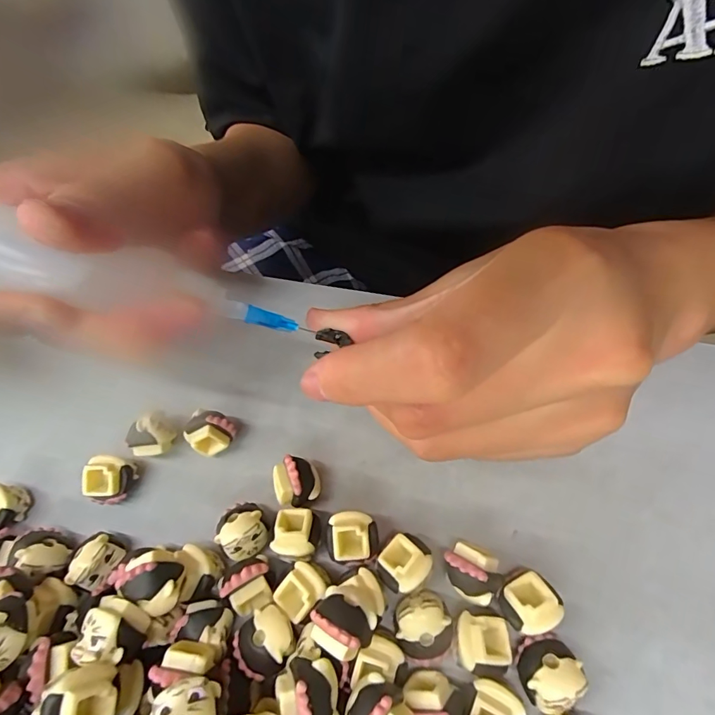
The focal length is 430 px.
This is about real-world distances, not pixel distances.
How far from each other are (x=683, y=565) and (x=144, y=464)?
185 mm

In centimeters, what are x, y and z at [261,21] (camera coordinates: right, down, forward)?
(-5.3, -18.4, 23.7)

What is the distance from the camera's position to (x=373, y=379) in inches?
3.45

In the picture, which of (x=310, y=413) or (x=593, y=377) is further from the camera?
(x=310, y=413)

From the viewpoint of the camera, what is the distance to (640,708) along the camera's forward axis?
0.118 meters

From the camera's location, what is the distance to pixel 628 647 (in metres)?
0.124

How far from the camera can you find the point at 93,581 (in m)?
0.135

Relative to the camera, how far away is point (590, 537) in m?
0.140

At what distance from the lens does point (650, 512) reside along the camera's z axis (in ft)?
0.465

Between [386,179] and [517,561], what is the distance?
0.242 m

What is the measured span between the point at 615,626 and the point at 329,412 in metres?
0.112

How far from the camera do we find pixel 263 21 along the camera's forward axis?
237mm

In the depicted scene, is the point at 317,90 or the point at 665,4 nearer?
the point at 665,4

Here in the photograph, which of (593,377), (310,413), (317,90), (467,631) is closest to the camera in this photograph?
(593,377)

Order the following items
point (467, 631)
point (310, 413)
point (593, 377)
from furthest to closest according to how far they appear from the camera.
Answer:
point (310, 413), point (467, 631), point (593, 377)

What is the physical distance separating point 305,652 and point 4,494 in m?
0.118

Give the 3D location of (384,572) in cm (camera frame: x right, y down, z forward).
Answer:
(0.8, 6.6, 13.2)

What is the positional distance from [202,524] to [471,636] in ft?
0.306

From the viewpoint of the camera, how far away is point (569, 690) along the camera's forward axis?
0.356ft

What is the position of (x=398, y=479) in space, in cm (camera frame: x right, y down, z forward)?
(1.5, 4.3, 15.3)

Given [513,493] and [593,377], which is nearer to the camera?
[593,377]

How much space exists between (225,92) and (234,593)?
33.5cm

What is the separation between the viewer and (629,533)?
5.49 inches
